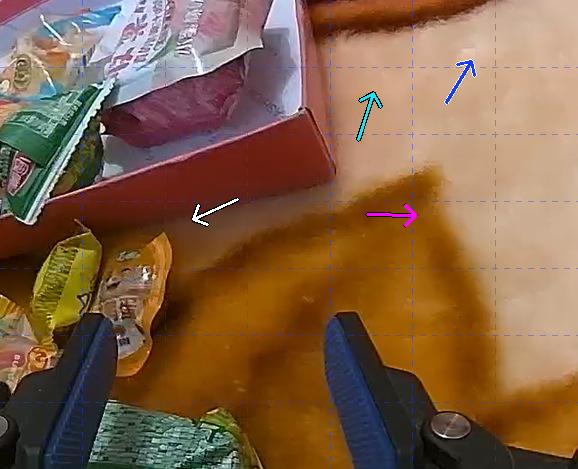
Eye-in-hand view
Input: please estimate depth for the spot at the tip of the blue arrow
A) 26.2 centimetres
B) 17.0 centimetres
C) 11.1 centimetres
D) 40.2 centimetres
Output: B
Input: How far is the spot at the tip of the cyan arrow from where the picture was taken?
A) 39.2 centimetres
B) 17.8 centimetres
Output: B
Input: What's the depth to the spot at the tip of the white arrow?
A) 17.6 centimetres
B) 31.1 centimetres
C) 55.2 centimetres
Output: A
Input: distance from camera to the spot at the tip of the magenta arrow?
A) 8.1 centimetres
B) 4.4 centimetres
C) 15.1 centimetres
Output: C
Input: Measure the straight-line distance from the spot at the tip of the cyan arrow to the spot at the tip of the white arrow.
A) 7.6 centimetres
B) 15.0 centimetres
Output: A
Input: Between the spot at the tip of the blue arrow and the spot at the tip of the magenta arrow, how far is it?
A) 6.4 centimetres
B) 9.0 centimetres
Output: A
